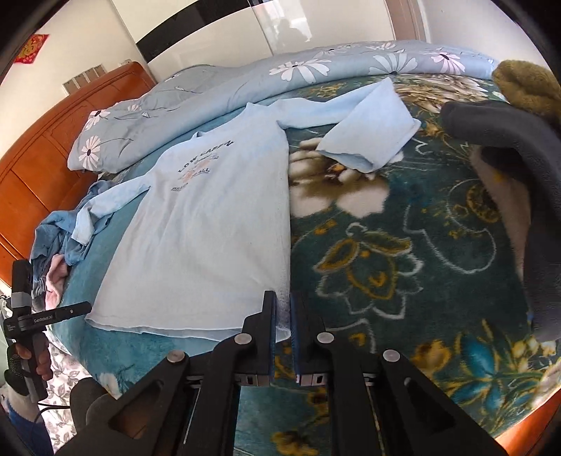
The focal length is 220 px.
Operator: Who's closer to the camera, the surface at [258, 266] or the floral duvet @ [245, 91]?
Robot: the surface at [258, 266]
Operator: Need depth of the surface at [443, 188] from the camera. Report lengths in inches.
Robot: 6.2 inches
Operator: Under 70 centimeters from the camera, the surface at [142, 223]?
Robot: yes
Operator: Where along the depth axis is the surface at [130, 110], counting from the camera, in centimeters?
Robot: 73.9 centimeters
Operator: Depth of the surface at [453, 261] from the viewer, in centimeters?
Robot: 12.2 centimeters
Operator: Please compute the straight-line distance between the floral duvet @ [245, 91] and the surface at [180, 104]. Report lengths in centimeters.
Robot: 48.0 centimeters
